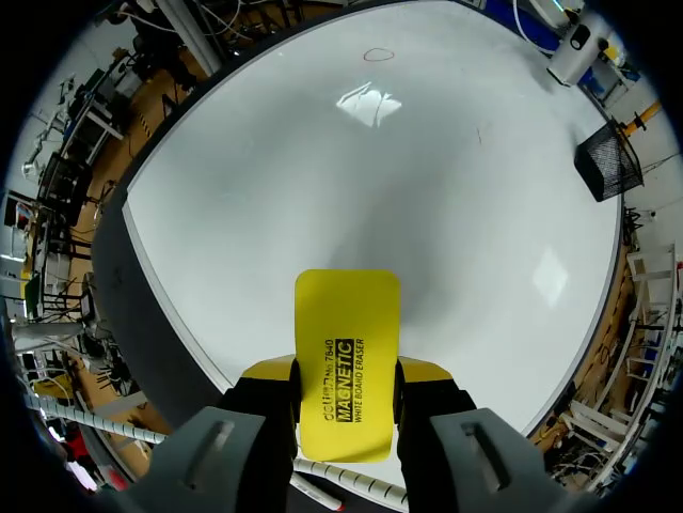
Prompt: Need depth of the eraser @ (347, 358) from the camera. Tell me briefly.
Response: The range from the camera to the eraser @ (347, 358) is 8.7 centimeters.

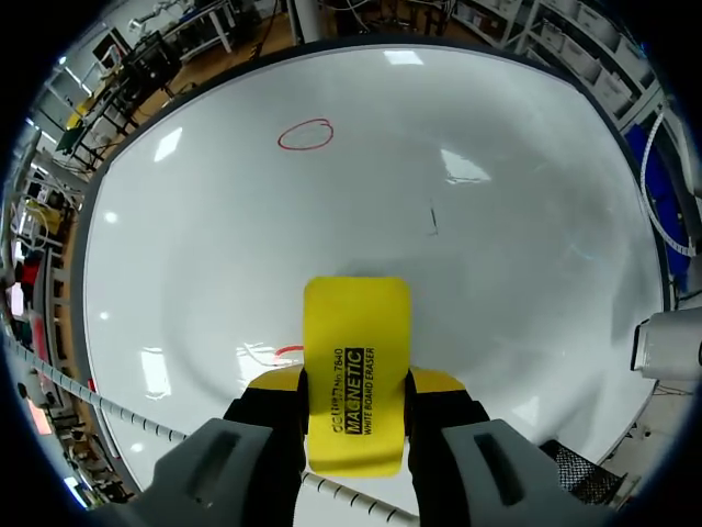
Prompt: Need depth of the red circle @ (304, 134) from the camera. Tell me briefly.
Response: The range from the camera to the red circle @ (304, 134) is 15.3 centimeters.

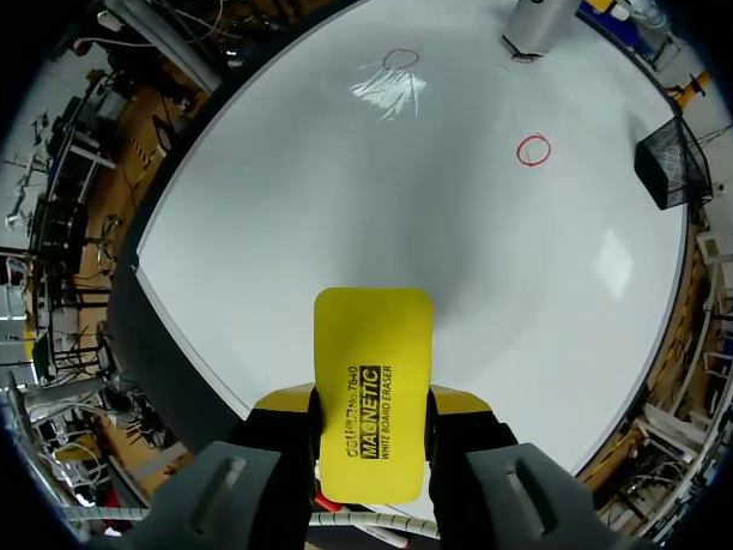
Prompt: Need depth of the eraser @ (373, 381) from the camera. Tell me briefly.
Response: The range from the camera to the eraser @ (373, 381) is 9.0 centimeters.

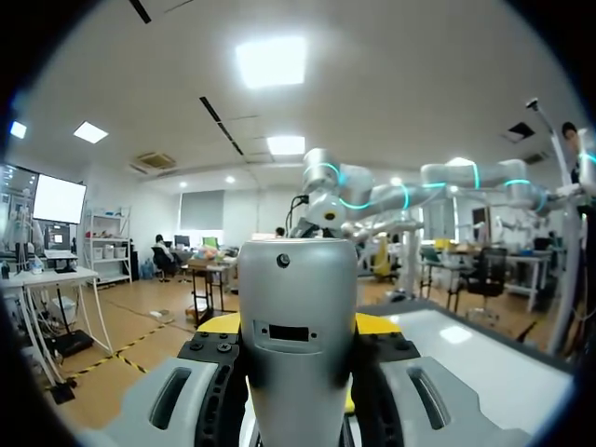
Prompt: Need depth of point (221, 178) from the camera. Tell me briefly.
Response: The range from the camera to point (221, 178) is 432.4 centimeters.

